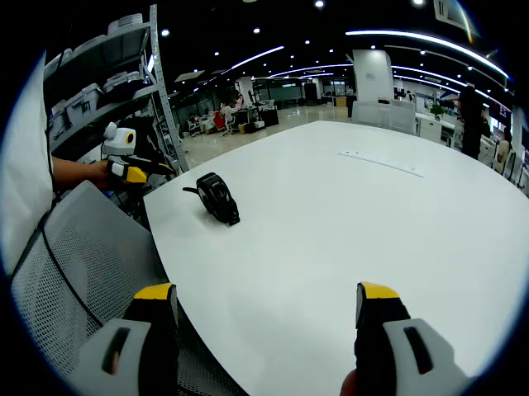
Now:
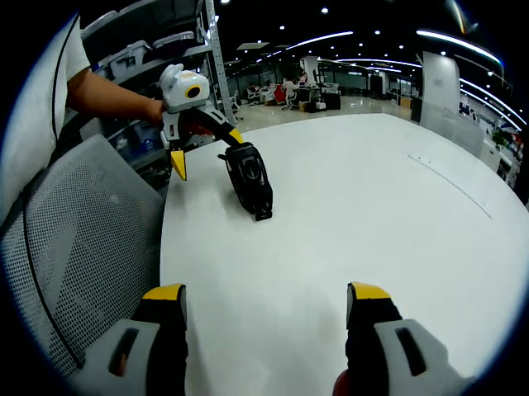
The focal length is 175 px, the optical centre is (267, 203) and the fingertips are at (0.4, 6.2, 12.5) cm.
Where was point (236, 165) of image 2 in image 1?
[208, 189]
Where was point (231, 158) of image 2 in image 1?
[203, 186]
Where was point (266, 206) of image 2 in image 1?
[234, 214]
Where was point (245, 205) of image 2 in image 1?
[218, 217]
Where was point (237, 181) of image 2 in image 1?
[210, 201]
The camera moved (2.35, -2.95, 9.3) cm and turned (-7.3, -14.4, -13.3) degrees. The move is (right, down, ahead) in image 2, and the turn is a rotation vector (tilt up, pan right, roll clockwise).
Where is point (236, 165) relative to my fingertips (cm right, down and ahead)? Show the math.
Same point in image 1: (208, 189)
Lens distortion: too large to triangulate
Estimated depth ≈ 22.7 cm
Right of the camera ≈ -4.1 cm
Down from the camera ≈ -5.1 cm
Offset = (right, down, depth) - fingertips = (-4.1, -5.1, 22.7) - (0.4, 6.2, 12.5) = (-4.5, -11.3, 10.2) cm
Between the fingers? no
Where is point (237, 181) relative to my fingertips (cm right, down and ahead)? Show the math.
Same point in image 1: (210, 201)
Lens distortion: too large to triangulate
Estimated depth ≈ 23.7 cm
Right of the camera = (x - centre x) × depth / focal length = (237 - 267) × 23.7 / 175 = -4.1 cm
Down from the camera = (y - centre y) × depth / focal length = (181 - 203) × 23.7 / 175 = -3.0 cm
Offset = (right, down, depth) - fingertips = (-4.1, -3.0, 23.7) - (0.4, 6.2, 12.5) = (-4.5, -9.2, 11.2) cm
Between the fingers? no
